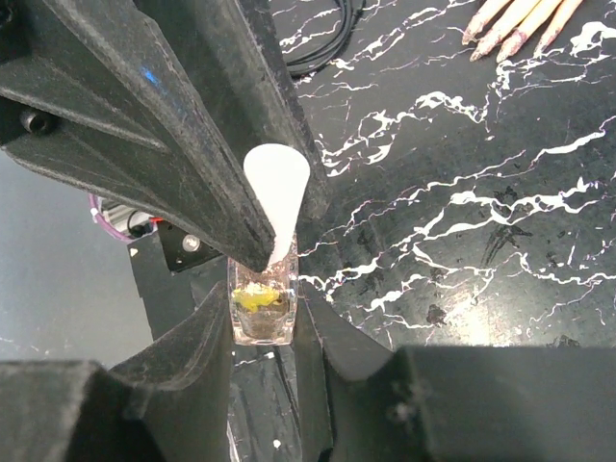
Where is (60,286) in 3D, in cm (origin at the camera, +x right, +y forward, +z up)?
(-29.0, 46.1, -6.5)

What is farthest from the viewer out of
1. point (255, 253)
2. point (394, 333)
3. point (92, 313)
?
point (92, 313)

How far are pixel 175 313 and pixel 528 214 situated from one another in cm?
34.7

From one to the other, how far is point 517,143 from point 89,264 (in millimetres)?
463

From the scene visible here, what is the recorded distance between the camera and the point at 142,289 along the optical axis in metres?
0.437

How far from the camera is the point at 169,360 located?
2.96 inches

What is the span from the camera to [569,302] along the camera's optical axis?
356mm

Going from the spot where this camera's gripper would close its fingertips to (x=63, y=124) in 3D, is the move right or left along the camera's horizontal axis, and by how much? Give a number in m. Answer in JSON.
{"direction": "left", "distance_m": 0.047}

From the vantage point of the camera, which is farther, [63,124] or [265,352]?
[63,124]

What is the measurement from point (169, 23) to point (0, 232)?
0.542 m

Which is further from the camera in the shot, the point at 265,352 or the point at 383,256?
the point at 383,256

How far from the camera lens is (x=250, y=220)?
0.096 m

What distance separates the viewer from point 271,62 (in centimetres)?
10.0

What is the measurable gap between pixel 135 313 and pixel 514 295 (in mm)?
366

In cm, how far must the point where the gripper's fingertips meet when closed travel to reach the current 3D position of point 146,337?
32.5

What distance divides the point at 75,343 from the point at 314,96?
0.378 m

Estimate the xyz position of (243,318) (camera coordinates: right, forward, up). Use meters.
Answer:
(-0.016, 0.100, -0.021)

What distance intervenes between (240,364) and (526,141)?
399mm

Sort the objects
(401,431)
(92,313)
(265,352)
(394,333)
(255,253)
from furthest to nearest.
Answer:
(92,313) → (394,333) → (255,253) → (265,352) → (401,431)

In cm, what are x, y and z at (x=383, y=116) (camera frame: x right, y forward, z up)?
(7.5, 43.2, 11.6)

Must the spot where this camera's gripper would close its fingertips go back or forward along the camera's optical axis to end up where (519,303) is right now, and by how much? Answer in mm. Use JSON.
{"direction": "forward", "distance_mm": 215}

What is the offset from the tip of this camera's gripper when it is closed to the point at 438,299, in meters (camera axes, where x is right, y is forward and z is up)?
(0.135, 0.229, -0.041)

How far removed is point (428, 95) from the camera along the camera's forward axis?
0.428m

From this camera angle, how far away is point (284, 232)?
4.30 inches

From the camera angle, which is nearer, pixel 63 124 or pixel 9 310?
pixel 63 124

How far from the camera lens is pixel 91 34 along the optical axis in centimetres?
7.3

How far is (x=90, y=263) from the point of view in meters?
0.460
